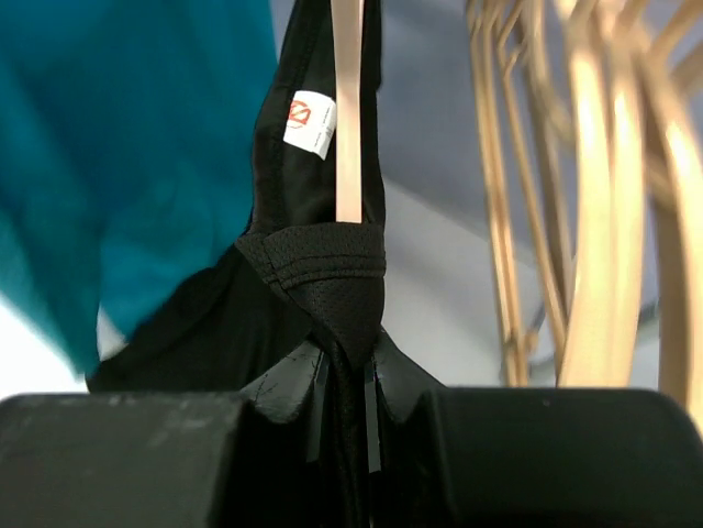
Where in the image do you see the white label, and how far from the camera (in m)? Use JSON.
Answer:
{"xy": [310, 123], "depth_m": 0.131}

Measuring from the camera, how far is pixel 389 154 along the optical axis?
0.620 meters

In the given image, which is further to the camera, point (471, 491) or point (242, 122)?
point (242, 122)

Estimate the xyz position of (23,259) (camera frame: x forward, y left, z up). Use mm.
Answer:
(295, 223, 2)

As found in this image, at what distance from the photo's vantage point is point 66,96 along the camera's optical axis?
1.020 feet

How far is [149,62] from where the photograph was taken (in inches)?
14.99

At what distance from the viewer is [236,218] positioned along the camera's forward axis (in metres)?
0.563

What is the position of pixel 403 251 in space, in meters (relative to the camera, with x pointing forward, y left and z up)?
(0.589, -0.076, 0.015)

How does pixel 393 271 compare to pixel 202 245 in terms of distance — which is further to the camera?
pixel 393 271

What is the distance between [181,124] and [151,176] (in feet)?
0.219

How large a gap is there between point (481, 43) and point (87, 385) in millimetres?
520

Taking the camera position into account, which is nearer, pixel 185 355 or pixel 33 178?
pixel 33 178

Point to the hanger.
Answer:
[348,110]

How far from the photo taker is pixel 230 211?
1.841ft

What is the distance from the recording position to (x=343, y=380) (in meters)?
0.106

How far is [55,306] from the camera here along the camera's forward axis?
33.2 cm

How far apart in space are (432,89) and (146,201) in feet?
1.150

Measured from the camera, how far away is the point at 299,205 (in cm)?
12.3

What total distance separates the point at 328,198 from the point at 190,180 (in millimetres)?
450
